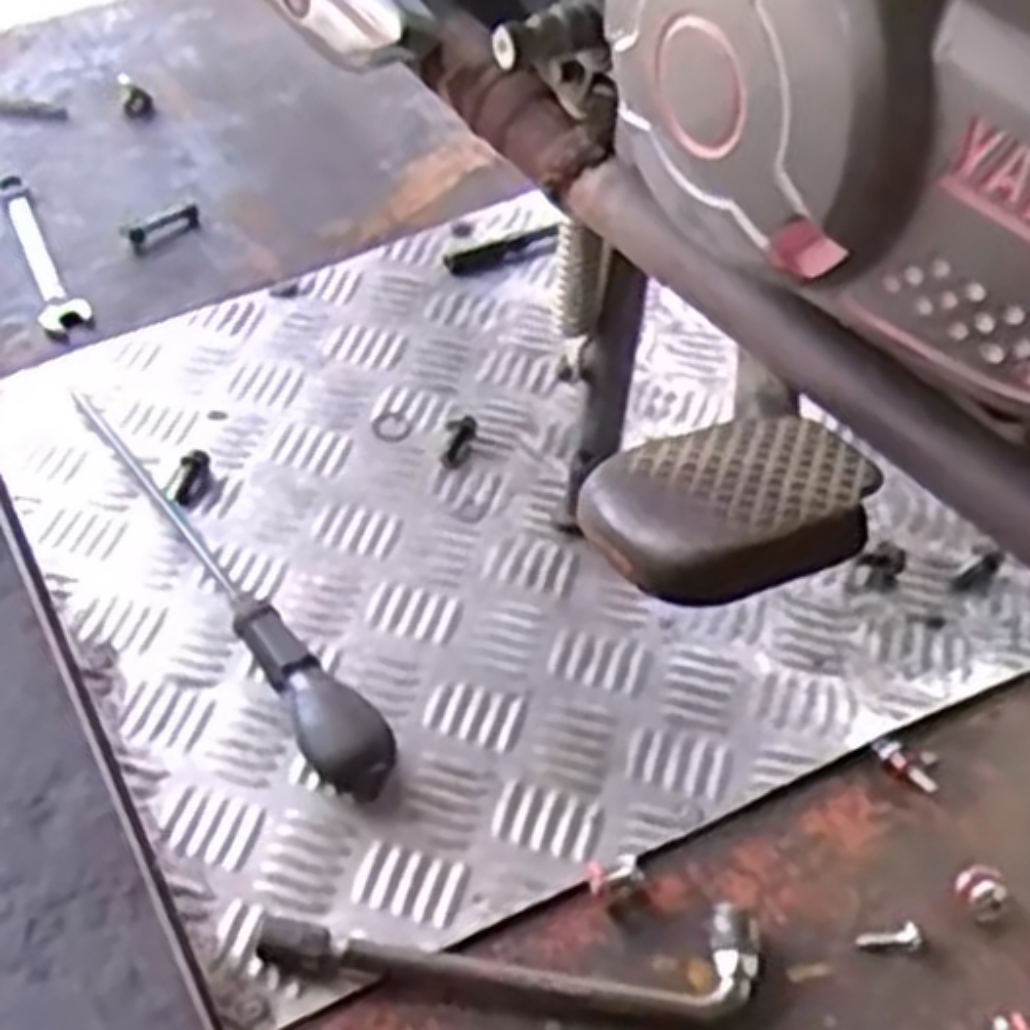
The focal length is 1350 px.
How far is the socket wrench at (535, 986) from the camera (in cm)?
49.8
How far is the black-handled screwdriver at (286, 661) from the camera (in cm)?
62.6
